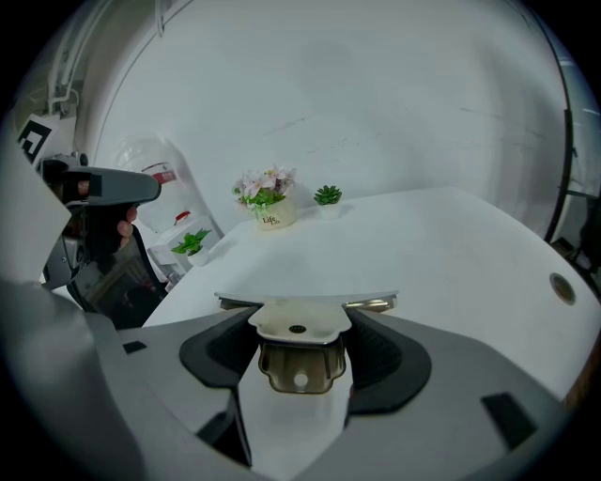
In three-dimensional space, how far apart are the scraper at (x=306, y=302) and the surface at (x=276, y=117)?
The distance is about 586 mm.

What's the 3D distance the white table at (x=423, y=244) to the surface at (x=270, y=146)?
~559 mm

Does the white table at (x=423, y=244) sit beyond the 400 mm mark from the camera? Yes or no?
No

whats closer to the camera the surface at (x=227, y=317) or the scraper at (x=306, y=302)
Should be the surface at (x=227, y=317).

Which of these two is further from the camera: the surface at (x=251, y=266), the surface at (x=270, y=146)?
Probably the surface at (x=270, y=146).

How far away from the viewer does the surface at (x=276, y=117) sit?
The surface at (x=276, y=117) sits about 418 mm away.

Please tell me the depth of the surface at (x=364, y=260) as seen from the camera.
The surface at (x=364, y=260) sits about 220 mm away.

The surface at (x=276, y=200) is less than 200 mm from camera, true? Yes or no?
No

